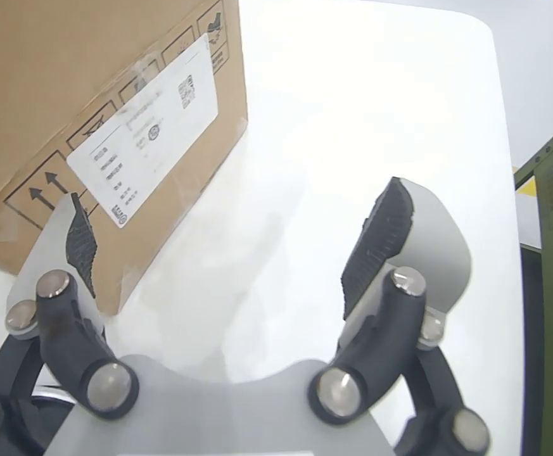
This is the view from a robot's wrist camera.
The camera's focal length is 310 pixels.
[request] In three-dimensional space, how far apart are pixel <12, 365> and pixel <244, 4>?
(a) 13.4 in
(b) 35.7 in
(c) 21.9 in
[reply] c
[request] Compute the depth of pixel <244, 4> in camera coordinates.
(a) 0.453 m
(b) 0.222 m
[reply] a
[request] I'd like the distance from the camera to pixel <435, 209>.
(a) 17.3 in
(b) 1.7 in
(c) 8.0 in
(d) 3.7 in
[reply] d
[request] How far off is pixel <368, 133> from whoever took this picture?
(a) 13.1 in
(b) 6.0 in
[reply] a
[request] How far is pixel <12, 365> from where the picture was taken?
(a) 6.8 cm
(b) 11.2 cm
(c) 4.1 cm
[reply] a
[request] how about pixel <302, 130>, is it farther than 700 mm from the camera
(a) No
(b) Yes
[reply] a
